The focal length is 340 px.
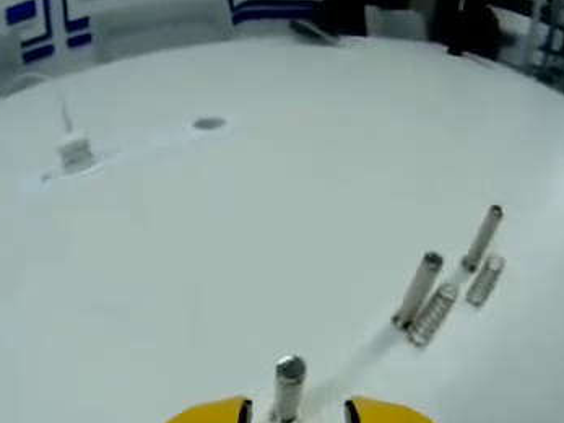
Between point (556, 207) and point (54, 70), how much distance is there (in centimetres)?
213.6

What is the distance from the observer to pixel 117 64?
0.750 metres

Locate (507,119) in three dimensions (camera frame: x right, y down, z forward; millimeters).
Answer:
(454, -196, 576)

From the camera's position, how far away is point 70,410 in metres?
0.140

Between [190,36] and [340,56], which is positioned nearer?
[340,56]

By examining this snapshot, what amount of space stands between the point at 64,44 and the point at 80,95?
139.9 cm

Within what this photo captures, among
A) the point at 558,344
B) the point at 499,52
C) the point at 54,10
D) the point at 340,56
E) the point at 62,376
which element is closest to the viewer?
the point at 62,376

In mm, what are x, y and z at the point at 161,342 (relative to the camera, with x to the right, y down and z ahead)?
(-71, 75, 183)

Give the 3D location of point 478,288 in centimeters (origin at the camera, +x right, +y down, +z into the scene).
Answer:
(14.3, 5.4, 21.7)

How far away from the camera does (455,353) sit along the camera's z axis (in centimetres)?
18.1

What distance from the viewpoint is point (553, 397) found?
0.147m

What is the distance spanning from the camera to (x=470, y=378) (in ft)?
0.547

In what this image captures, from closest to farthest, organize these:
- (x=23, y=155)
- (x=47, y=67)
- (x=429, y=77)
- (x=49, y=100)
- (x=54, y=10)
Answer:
(x=23, y=155), (x=49, y=100), (x=429, y=77), (x=54, y=10), (x=47, y=67)

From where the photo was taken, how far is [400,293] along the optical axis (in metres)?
0.220

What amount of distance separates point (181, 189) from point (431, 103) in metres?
0.482

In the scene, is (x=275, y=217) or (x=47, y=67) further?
(x=47, y=67)

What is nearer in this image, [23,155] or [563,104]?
[23,155]

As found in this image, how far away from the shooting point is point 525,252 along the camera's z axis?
10.16 inches

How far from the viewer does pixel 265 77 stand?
2.002 feet

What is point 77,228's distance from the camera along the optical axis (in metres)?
0.258

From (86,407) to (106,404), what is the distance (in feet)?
0.041

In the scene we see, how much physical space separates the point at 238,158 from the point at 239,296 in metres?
0.179

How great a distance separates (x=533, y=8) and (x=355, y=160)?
2.123 m
